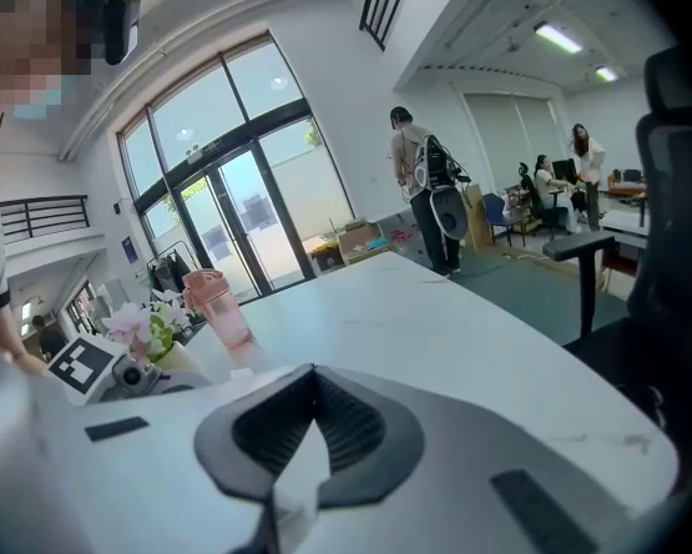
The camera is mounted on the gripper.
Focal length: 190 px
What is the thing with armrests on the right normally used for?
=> Sitting on, usually at a desk.
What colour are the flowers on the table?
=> The flowers are pale pink.
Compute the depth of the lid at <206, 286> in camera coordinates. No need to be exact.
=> 1 foot.
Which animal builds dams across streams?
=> The beaver.
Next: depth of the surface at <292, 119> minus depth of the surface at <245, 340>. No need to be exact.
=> 6 feet.
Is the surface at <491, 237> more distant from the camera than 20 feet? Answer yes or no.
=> No.
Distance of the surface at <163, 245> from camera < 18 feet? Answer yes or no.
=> Yes.
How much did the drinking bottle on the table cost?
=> I can't tell the bottle's price from the photo.
